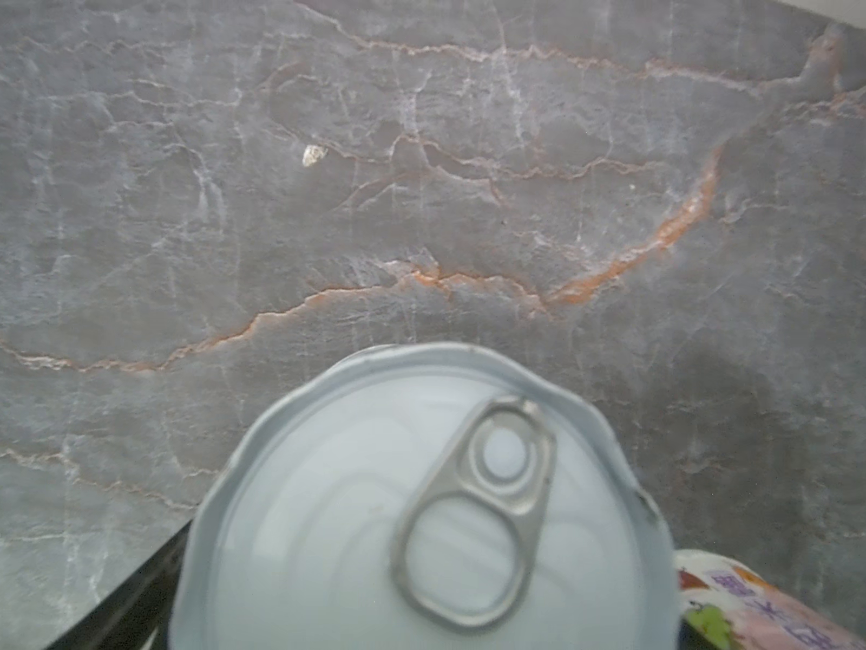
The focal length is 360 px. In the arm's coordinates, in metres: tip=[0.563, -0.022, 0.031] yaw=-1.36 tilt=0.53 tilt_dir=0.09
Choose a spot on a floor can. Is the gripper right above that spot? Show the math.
Floor can: at (422, 507)
Spot straight below the gripper: (383, 529)
Offset right in the picture ~ 0.003 m
Offset up in the picture ~ 0.022 m
Picture right, in the arm's axes = (cos(yaw), sin(yaw)) = (cos(-1.36), sin(-1.36)) = (0.209, -0.978)
Picture up, in the arm's axes = (-sin(yaw), cos(yaw)) = (0.978, 0.209)
Move = offset right * picture right + offset up * picture up = 0.003 * (0.209, -0.978) + 0.022 * (0.978, 0.209) = (0.022, 0.002) m
Target = tip + move = (0.563, -0.022) + (0.022, 0.002) = (0.585, -0.020) m
Length of the move = sqrt(0.022**2 + 0.002**2) = 0.022 m
Lined up (within 0.02 m)? 0.022 >= 0.02, so no
